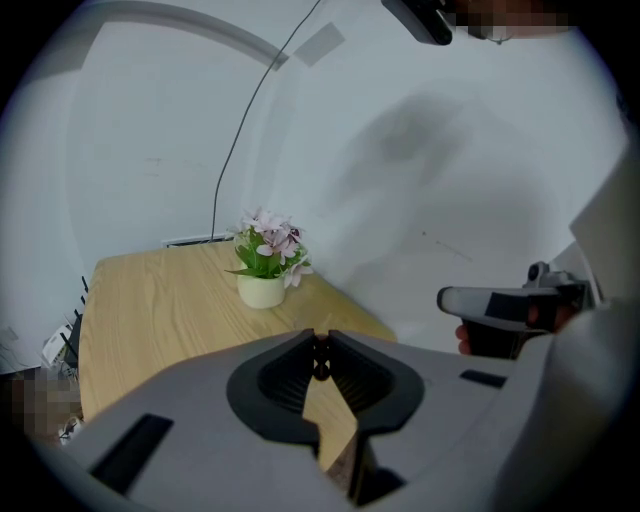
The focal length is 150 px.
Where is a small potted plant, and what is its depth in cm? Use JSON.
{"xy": [272, 255], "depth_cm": 27.9}
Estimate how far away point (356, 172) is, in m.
0.400
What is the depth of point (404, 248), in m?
0.358
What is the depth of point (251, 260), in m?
0.303
